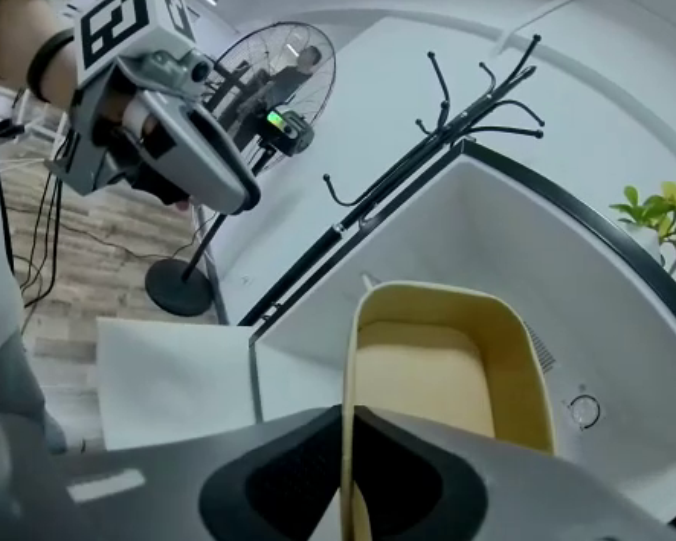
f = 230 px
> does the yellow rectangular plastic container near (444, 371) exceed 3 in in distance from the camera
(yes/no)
Yes.
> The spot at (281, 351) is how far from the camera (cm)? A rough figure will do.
Around 39 cm.
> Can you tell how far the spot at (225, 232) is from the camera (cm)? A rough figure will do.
Around 147 cm.
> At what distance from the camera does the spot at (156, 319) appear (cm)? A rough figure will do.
Around 99 cm.
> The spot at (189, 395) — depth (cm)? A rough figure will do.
Around 27 cm.
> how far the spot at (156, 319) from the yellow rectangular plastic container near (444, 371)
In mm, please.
Around 1317 mm.
